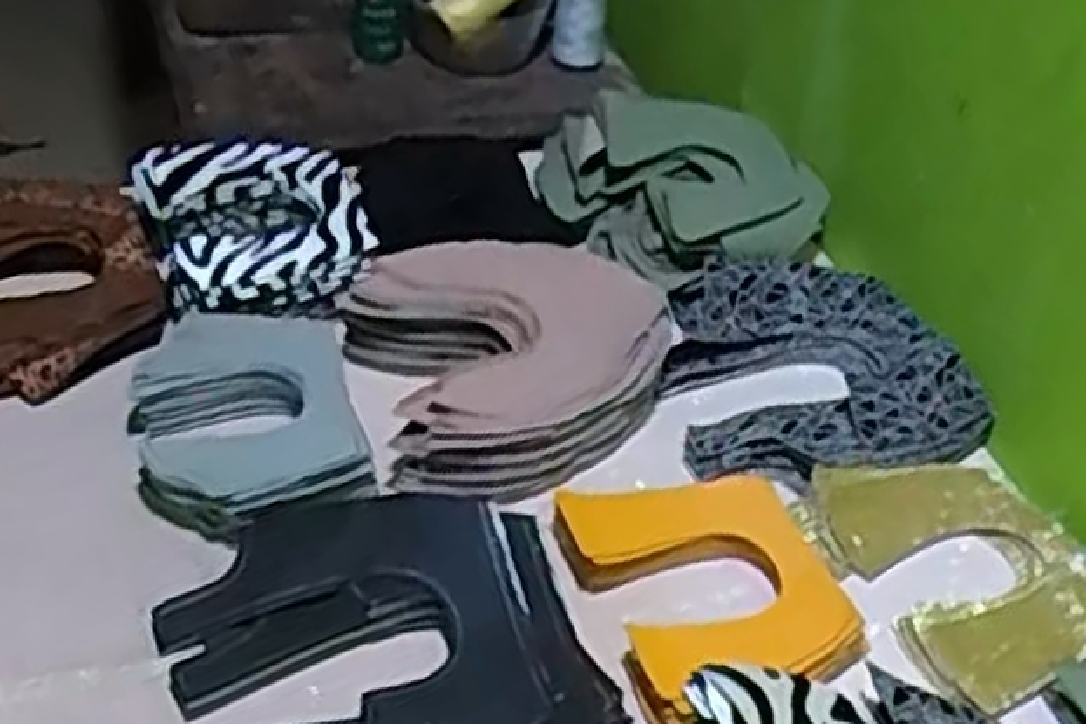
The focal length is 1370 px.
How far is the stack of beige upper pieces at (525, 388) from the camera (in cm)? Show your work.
Opposite edges: (342, 348), (669, 348)
Actual size ≈ 20.0 cm
Size in pixels = 669 - 342 = 327 px
Distance = focal length × actual size / size in pixels = 1370 × 20.0 / 327 = 83.8 cm
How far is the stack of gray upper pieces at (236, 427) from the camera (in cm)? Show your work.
Opposite edges: (127, 432), (365, 432)
Actual size ≈ 13.6 cm
Size in pixels = 365 - 127 = 238 px
Distance = focal length × actual size / size in pixels = 1370 × 13.6 / 238 = 78.3 cm
